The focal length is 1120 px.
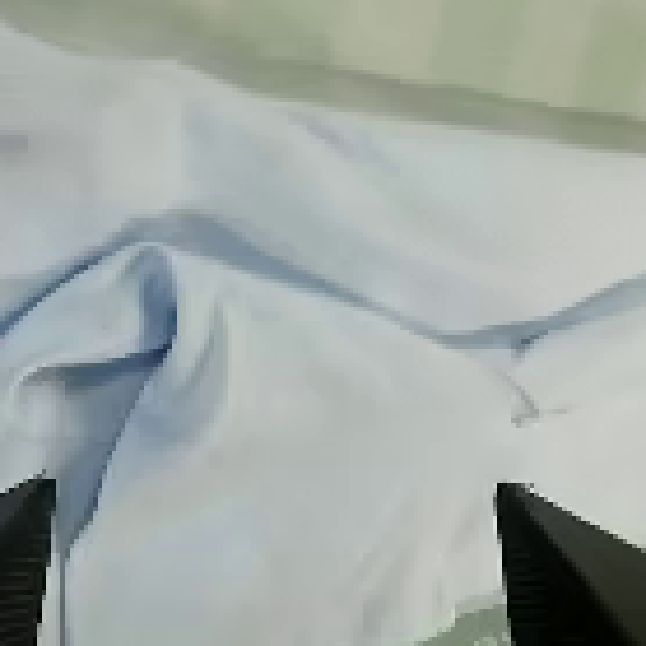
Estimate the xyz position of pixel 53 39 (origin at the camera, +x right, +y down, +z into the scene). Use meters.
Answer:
(-0.059, -0.063, 0.246)

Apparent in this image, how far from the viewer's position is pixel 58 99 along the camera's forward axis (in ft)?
0.826

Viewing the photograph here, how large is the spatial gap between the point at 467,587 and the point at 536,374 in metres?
0.092

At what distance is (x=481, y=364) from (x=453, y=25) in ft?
0.411

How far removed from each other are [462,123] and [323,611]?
17.2 cm

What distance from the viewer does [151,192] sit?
27.8 centimetres

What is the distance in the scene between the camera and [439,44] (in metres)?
0.326

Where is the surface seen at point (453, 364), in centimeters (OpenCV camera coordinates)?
(4.5, 1.4, 38.7)

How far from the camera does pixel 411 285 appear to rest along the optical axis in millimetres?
357

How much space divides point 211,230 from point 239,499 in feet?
0.296

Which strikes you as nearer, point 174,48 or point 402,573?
point 174,48

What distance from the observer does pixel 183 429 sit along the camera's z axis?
1.028 ft

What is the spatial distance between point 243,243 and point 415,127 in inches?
2.64

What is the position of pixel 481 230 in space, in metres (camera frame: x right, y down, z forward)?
(0.052, -0.031, 0.370)

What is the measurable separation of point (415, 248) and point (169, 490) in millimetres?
108

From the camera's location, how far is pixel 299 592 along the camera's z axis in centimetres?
37.4

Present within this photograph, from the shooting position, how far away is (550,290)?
409 millimetres

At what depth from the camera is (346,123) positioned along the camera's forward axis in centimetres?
31.3

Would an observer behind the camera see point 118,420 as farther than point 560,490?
No

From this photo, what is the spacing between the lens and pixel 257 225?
0.305 m

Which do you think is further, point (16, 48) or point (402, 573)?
point (402, 573)
